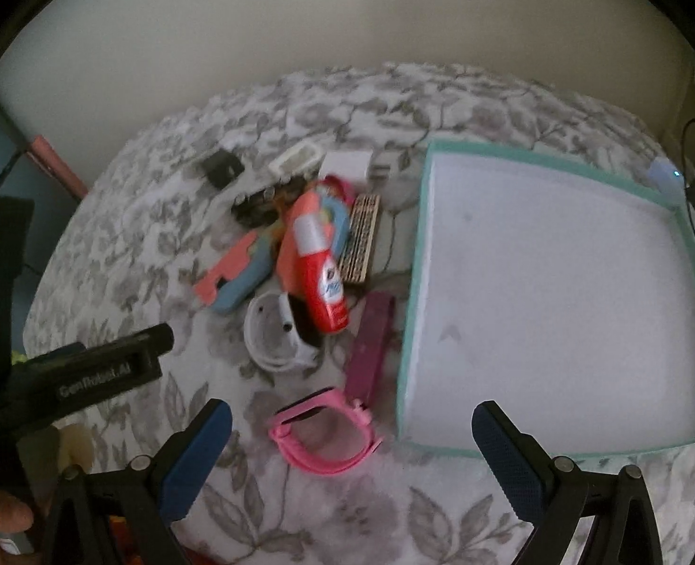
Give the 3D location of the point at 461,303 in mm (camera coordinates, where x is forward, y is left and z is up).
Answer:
(180, -75, -13)

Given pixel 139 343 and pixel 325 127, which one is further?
pixel 325 127

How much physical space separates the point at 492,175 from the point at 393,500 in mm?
261

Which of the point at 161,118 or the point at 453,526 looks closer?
the point at 453,526

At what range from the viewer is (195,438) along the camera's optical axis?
0.232 feet

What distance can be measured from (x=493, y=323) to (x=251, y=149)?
13.26 inches

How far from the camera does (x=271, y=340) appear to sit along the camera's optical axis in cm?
20.1

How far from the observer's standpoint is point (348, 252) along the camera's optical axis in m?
0.204

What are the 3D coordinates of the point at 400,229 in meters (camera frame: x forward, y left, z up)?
(0.222, -0.041, 0.042)

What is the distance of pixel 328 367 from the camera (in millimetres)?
183

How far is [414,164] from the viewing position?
0.830 feet

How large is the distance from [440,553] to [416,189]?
0.891 ft

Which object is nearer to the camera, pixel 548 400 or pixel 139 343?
pixel 139 343

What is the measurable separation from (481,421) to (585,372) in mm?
119

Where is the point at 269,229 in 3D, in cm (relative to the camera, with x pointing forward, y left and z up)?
(23.5, 6.4, 4.5)

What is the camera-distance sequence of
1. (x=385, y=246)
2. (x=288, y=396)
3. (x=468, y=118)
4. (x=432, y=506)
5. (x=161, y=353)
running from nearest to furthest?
(x=432, y=506) → (x=161, y=353) → (x=288, y=396) → (x=385, y=246) → (x=468, y=118)

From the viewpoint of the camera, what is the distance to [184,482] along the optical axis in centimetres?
5.8

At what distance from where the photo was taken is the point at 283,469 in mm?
155

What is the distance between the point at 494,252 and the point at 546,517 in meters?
0.181

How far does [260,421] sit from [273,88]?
53.4 cm

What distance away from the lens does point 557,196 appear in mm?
201

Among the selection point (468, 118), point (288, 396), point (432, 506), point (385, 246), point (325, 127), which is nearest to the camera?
point (432, 506)

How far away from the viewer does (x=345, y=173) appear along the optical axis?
23.1 cm
